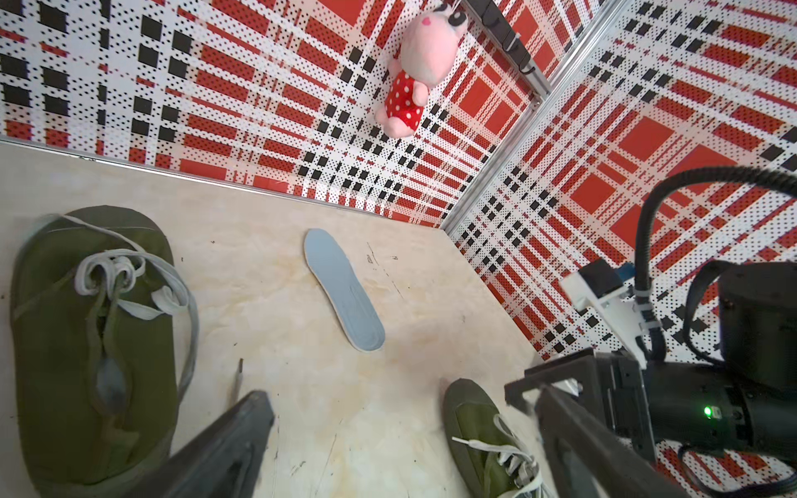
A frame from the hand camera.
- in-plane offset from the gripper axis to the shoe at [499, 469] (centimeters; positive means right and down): 10.8, 26.2
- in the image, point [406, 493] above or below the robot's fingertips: below
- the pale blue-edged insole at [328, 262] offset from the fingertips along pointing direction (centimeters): 34.8
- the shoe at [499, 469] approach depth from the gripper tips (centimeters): 11.1
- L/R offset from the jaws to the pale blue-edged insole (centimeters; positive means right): -12.5
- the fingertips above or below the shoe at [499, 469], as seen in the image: above
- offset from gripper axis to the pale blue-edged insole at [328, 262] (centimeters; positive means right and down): -12.5, 14.7
